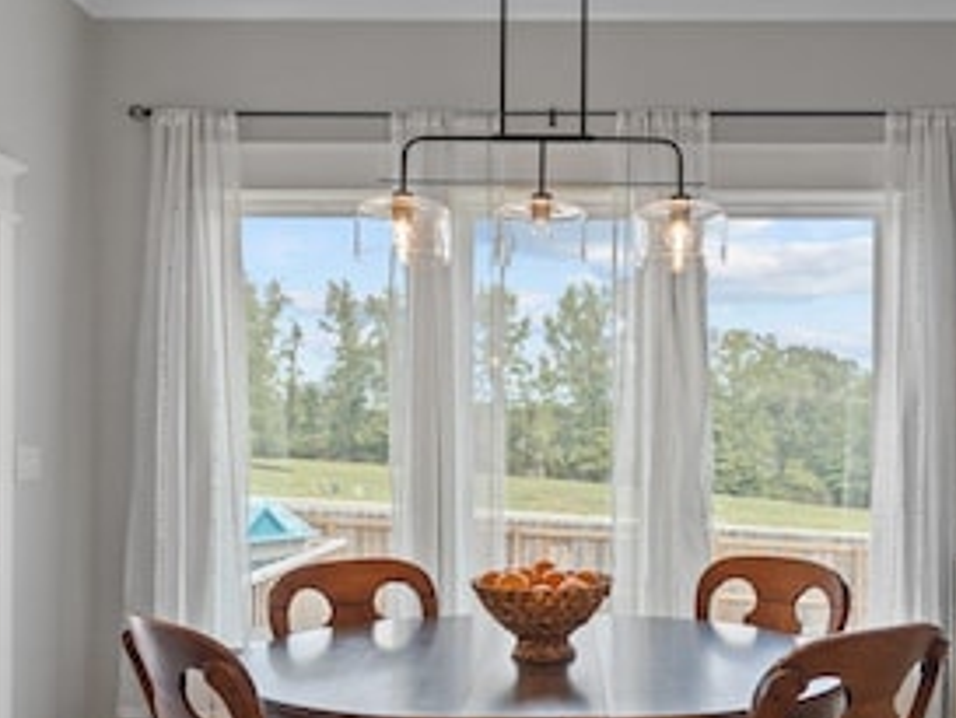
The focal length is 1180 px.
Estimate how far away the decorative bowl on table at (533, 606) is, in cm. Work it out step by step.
Opposite edges: (471, 587), (611, 587)
Real size ≈ 32.5 cm
Apparent size = 611 − 471 = 140 px
Distance = focal length × real size ÷ apparent size = 1180 × 32.5 ÷ 140 = 273.9 cm
